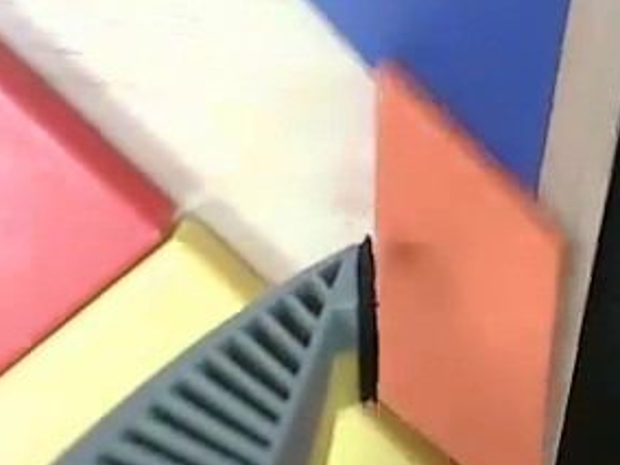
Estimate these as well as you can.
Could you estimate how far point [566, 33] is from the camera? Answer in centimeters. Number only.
12.5

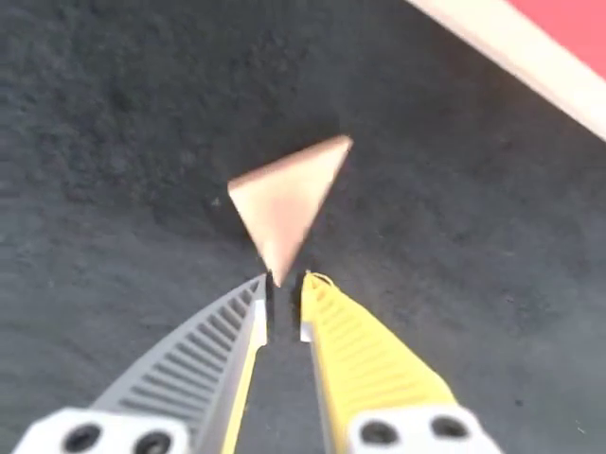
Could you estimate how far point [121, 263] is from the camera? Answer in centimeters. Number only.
12.3

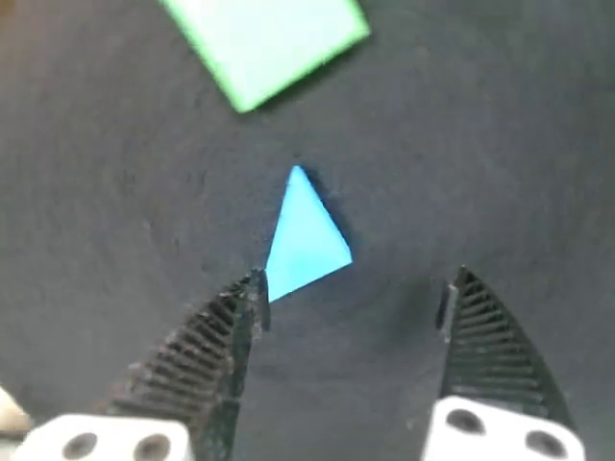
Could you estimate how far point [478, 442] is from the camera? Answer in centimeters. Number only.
7.0

